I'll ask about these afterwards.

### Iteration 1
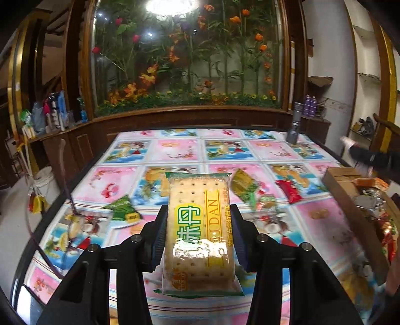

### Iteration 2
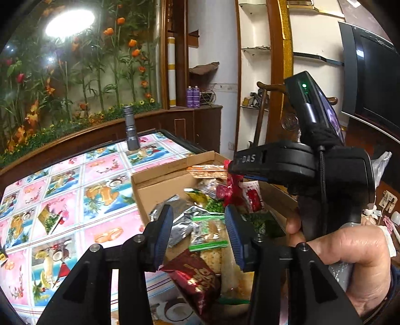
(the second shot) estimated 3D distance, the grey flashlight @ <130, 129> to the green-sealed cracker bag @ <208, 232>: 43.1 cm
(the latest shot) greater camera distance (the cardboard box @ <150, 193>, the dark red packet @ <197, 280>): the cardboard box
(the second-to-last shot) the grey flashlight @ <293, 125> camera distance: 45.4 cm
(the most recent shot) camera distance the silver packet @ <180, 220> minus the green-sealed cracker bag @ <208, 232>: 2.6 cm
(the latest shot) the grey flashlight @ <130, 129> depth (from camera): 45.9 cm
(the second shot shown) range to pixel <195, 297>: 10.1 cm
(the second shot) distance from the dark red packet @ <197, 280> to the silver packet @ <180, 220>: 8.4 cm
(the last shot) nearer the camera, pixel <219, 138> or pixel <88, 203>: pixel <88, 203>
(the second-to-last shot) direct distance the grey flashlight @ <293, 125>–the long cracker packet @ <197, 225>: 52.3 cm
